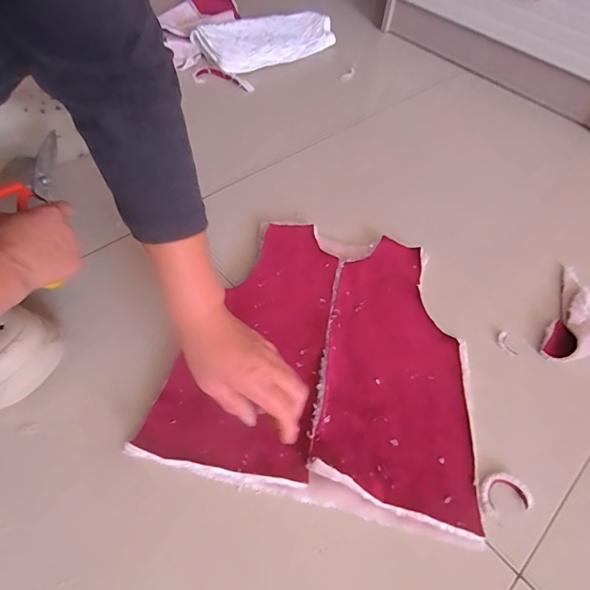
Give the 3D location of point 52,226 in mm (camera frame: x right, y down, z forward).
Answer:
(-238, -67, 397)

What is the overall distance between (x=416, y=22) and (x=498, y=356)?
77.4 cm

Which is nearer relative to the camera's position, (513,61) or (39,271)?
(39,271)

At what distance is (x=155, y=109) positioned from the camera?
28.0 centimetres

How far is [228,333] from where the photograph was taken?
0.353 meters

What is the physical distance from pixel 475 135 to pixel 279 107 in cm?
51.1

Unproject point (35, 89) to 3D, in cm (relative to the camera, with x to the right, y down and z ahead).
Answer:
(-36.1, -28.5, 56.2)

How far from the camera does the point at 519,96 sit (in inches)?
34.09

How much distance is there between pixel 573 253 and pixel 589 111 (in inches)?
12.71

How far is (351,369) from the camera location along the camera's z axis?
46.0 centimetres

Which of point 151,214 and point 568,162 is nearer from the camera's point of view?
point 151,214

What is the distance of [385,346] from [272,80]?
587 mm

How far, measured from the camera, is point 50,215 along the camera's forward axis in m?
0.400

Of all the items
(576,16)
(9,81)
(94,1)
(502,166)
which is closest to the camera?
(94,1)

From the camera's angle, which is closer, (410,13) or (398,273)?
(398,273)

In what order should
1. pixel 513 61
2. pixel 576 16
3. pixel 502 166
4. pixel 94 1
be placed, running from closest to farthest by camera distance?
pixel 94 1 → pixel 576 16 → pixel 513 61 → pixel 502 166

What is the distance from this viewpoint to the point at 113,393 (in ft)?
1.422

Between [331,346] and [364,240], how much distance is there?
0.190 metres

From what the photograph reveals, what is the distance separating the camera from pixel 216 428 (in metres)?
0.410

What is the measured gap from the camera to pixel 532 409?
463 millimetres

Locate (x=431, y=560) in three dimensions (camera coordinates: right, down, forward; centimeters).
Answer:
(13.8, 26.9, 41.1)

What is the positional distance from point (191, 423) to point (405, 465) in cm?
21.9

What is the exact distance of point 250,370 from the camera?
1.142 feet
